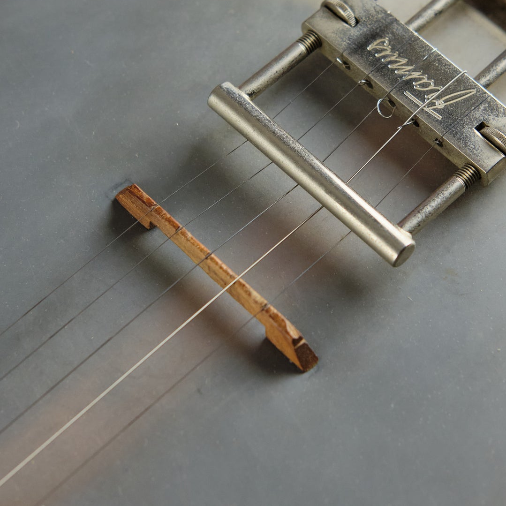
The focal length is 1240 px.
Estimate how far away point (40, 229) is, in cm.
30.3
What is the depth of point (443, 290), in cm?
30.1
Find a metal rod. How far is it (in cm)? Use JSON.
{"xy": [312, 174], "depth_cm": 29.5}
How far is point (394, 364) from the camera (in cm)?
29.2
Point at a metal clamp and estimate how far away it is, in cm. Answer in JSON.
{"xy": [420, 84], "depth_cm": 31.1}
